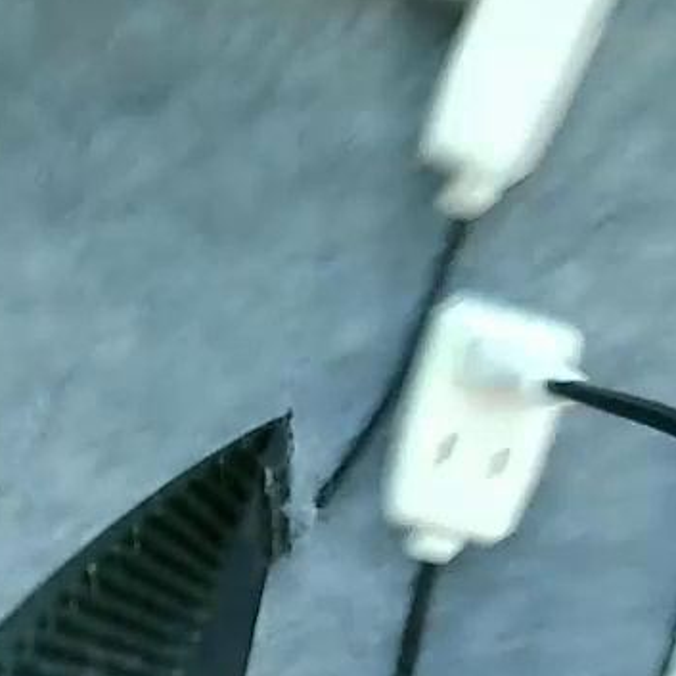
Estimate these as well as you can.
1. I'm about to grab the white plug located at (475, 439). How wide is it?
About 3.4 cm.
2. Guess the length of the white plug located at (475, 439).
That's around 6.6 cm.
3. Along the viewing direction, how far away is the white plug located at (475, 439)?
It's roughly 19.8 cm from the lens.
